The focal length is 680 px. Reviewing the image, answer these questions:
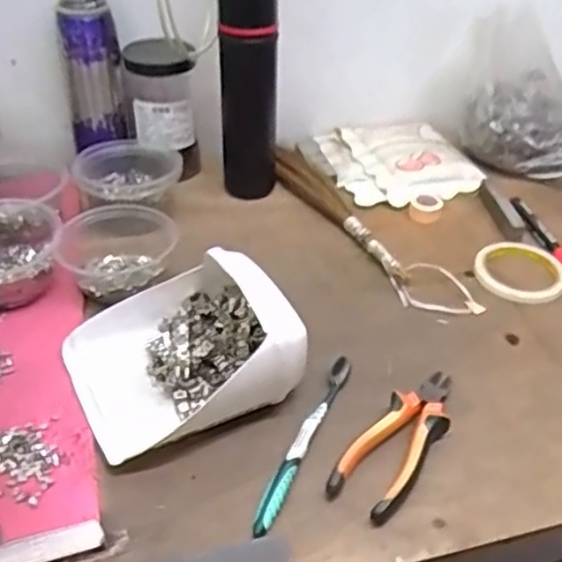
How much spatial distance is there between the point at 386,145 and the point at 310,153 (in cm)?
10.6

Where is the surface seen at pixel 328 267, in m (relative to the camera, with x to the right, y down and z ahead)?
(0.051, -0.014, 0.718)

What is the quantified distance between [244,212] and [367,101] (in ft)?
0.833

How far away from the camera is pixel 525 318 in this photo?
673mm

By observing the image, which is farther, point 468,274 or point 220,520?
point 468,274

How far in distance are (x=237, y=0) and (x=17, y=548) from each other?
0.537 meters

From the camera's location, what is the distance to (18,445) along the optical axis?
521 mm

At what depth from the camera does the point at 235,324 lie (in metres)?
0.589

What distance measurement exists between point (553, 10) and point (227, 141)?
1.660 feet

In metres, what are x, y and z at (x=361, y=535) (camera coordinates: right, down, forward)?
(0.058, 0.185, 0.486)

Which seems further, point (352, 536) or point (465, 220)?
point (465, 220)

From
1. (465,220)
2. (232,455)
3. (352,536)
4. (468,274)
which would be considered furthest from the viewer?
(465,220)

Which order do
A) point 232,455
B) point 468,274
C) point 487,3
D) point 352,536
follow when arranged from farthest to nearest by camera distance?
1. point 487,3
2. point 468,274
3. point 232,455
4. point 352,536

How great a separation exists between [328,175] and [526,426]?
0.402 metres

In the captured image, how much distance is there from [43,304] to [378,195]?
15.95 inches

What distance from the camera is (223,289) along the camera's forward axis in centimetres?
63.6

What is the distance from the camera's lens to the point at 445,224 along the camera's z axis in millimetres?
795

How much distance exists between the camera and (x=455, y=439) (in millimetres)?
557

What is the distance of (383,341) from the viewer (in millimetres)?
641

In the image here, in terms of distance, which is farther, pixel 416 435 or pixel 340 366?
pixel 340 366

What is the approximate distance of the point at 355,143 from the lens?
0.900 meters

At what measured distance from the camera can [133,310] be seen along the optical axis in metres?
0.615

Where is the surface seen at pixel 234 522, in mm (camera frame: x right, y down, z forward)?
(-33, 173, 484)
